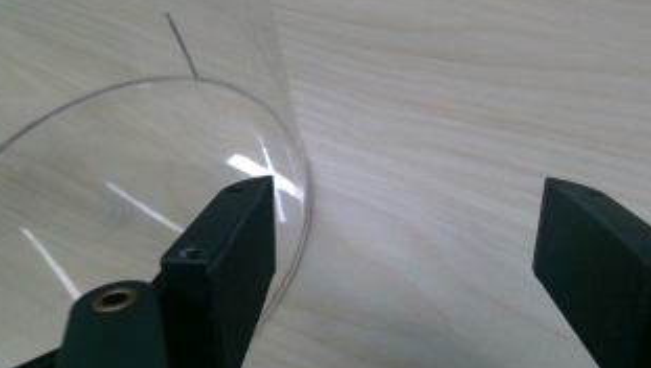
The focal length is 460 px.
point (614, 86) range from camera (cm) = 17.2
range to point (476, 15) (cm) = 20.6
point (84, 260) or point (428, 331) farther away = point (84, 260)
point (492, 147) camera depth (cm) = 16.6
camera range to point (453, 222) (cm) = 15.2
